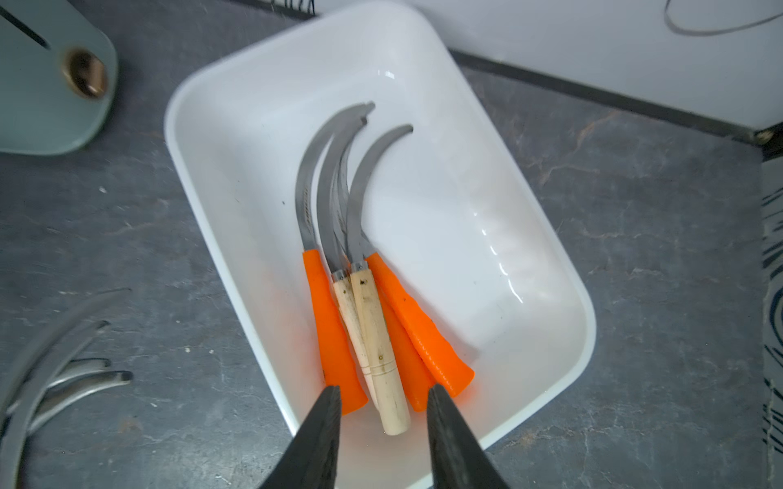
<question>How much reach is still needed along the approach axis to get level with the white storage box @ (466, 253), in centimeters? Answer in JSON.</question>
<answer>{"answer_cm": 19.3}</answer>
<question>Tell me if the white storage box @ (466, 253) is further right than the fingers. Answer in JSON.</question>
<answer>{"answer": true}</answer>
